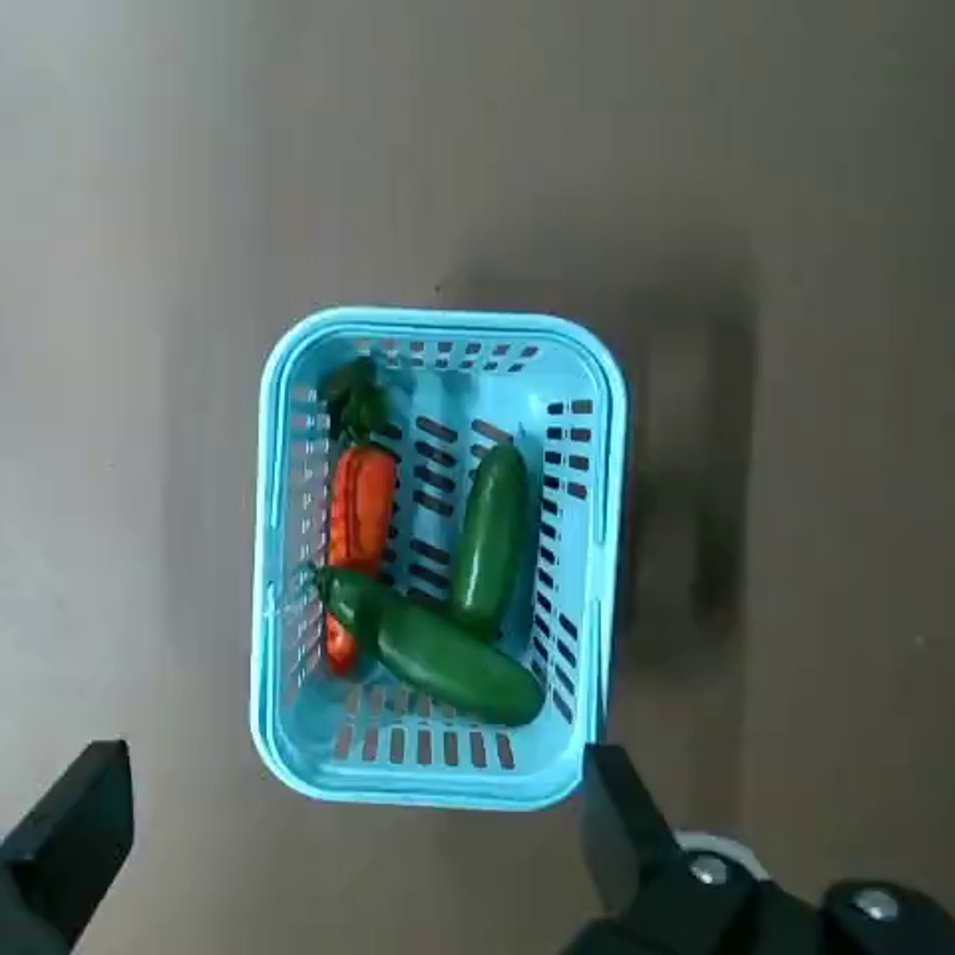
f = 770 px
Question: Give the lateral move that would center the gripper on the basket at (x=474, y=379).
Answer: Right by 0.058 m.

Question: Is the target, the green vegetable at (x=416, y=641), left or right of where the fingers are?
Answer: Right.

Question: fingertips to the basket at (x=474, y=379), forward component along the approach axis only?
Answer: Around 0.422 m.

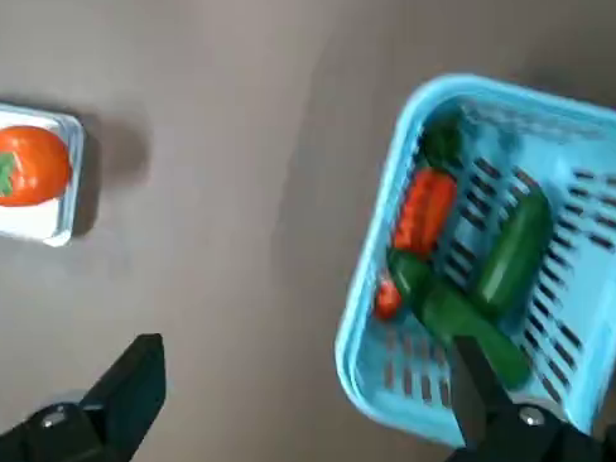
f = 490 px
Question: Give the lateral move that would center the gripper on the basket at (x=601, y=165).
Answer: Right by 0.239 m.

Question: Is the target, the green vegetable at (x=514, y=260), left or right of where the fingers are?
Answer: Right.

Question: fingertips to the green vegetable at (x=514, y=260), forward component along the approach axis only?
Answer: Around 0.311 m.

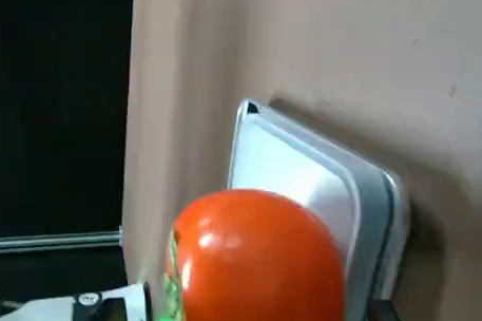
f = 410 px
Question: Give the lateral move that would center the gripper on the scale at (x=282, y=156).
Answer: Right by 0.013 m.

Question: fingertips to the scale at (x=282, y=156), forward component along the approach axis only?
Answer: Around 0.072 m.

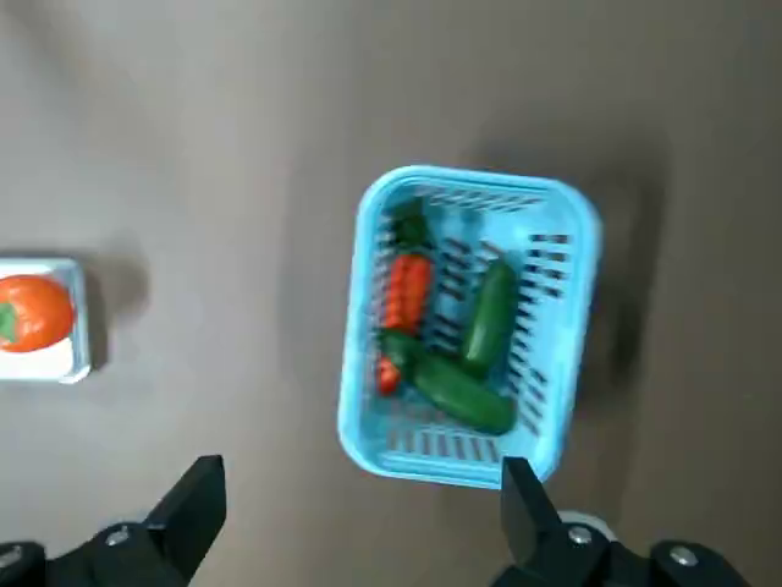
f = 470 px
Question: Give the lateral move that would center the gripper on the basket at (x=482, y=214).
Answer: Right by 0.110 m.

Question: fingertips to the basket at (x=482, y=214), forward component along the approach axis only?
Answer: Around 0.404 m.

